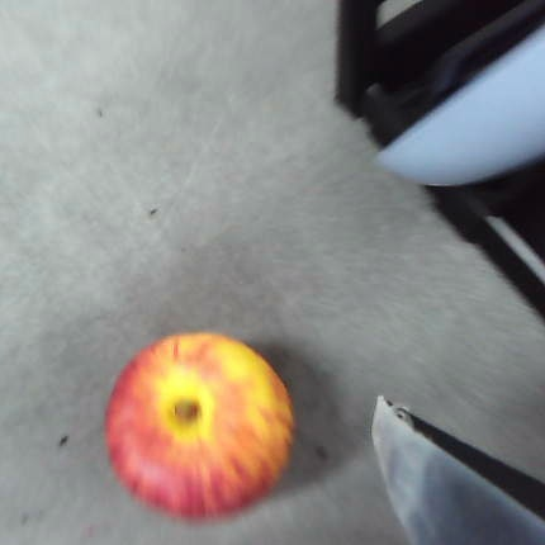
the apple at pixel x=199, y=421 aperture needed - 6.8 centimeters
